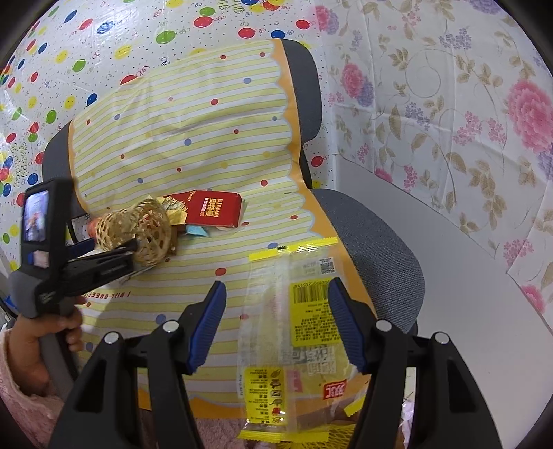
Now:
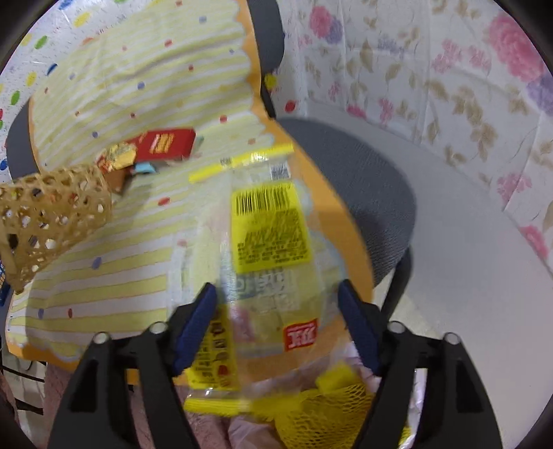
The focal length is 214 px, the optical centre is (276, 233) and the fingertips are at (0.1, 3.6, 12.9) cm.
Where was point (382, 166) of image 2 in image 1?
[402, 254]
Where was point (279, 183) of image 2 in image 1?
[326, 277]
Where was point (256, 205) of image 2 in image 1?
[309, 296]
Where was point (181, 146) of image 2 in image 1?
[230, 213]
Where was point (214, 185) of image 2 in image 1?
[272, 269]
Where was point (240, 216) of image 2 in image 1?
[297, 304]
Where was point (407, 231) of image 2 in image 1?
[415, 310]
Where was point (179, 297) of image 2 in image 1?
[248, 359]
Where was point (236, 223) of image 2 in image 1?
[294, 310]
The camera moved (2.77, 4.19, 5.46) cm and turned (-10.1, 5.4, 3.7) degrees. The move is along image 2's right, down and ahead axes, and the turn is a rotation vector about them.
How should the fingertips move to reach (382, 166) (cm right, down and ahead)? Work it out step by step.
Same point in image 1: (402, 254)
Lens distortion: too large to triangulate
Depth by eye ≈ 18.0 cm
Right of the camera ≈ 10.2 cm
Down from the camera ≈ -6.4 cm
From the fingertips = (right, down, depth) - fingertips = (10.2, -6.4, 18.0) - (0.1, 3.6, 12.9) = (10.1, -10.0, 5.1) cm
Would closing now pinch that exact spot? no
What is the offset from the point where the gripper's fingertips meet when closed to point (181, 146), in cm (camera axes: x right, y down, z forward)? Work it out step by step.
Same point in image 1: (230, 213)
Lens distortion: too large to triangulate
Depth by eye ≈ 27.3 cm
Right of the camera ≈ -13.9 cm
Down from the camera ≈ -12.7 cm
From the fingertips = (right, down, depth) - fingertips = (-13.9, -12.7, 27.3) - (0.1, 3.6, 12.9) = (-14.0, -16.3, 14.4) cm
Would closing now pinch that exact spot? no
